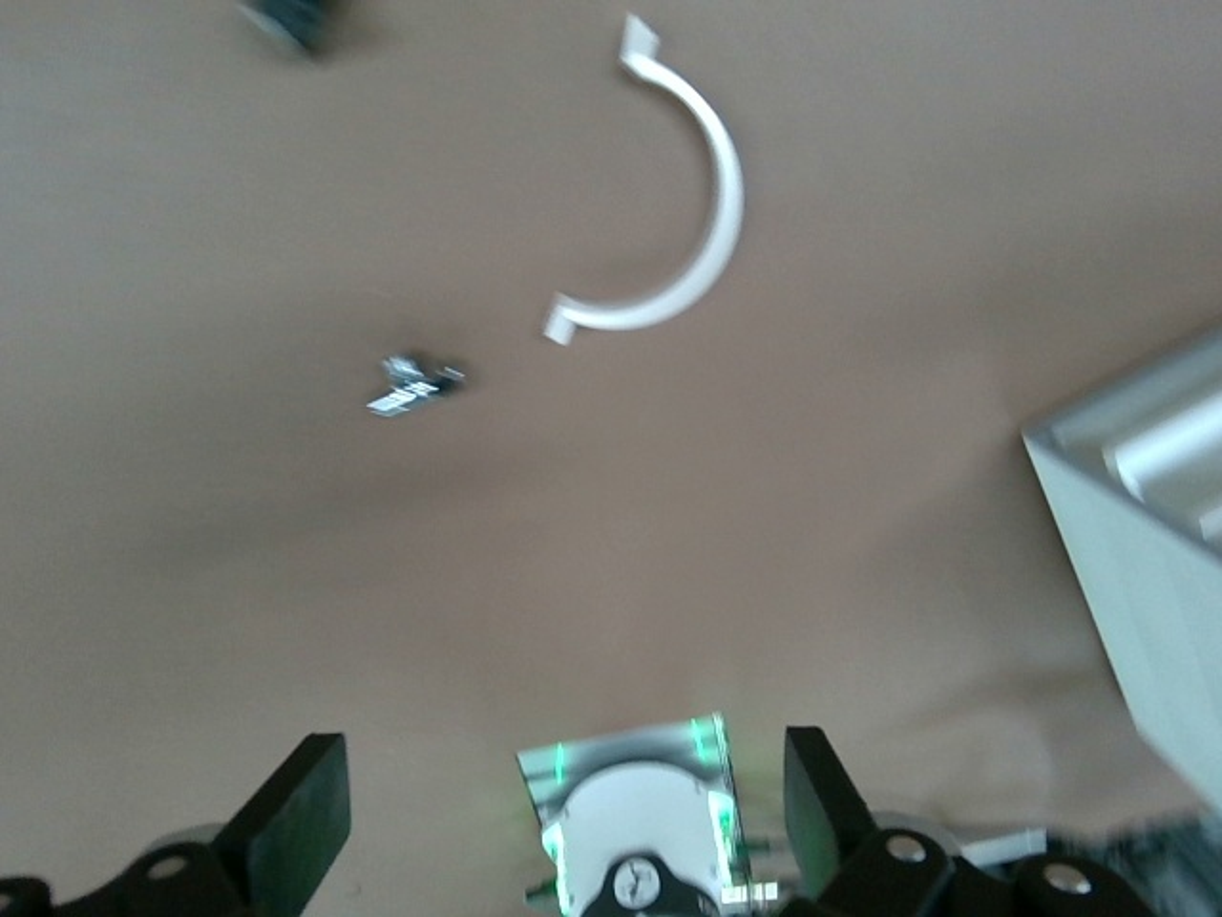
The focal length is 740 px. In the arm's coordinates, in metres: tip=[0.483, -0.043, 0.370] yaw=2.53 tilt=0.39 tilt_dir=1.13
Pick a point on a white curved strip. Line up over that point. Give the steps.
White curved strip: at (646, 310)
Where the gripper would land: (560, 308)
Gap right in the picture ≈ 0.058 m
Gap up in the picture ≈ -0.003 m
Picture right, in the arm's axes = (cos(yaw), sin(yaw)) = (cos(2.53), sin(2.53)) = (-0.819, 0.574)
Picture up, in the arm's axes = (-sin(yaw), cos(yaw)) = (-0.574, -0.819)
Move = gap right × picture right + gap up × picture up = 0.058 × (-0.819, 0.574) + (-0.003) × (-0.574, -0.819) = (-0.046, 0.036) m
Target = tip + move = (0.483, -0.043) + (-0.046, 0.036) = (0.437, -0.007) m
Length of the move = √((-0.046)² + 0.036²) = 0.058 m
Lined up already (within 0.02 m)? 0.058 ≥ 0.02, so no
